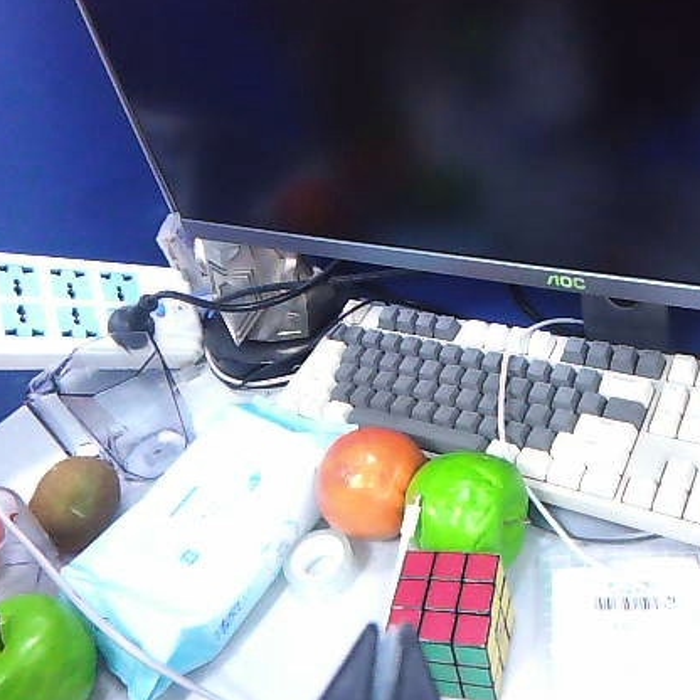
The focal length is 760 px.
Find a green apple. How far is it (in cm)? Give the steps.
Pixel: (473, 509)
Opposite edges: (408, 493), (525, 513)
Apparent span = sqrt((525 - 408)^2 + (513 - 493)^2) = 119 px
Real span ≈ 7.6 cm
Distance from the camera = focal length * real span / apparent span = 760 * 7.6 / 119 = 48.5 cm
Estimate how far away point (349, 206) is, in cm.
49.1
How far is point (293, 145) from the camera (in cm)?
47.6
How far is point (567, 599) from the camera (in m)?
0.473
